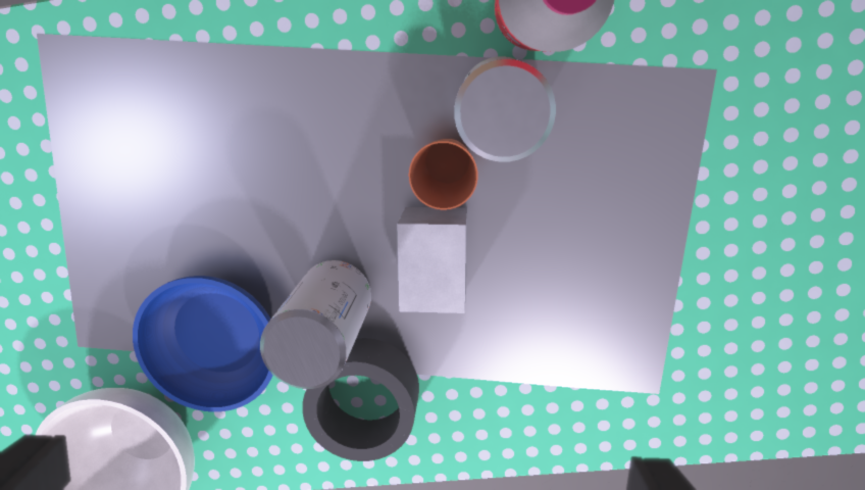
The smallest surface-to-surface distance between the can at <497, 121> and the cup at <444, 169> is 0.9 cm.
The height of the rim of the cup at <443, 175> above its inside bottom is 6.2 cm.
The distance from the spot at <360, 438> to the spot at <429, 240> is 21.7 cm.
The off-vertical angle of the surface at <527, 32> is 26°.
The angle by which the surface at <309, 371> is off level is 0°.
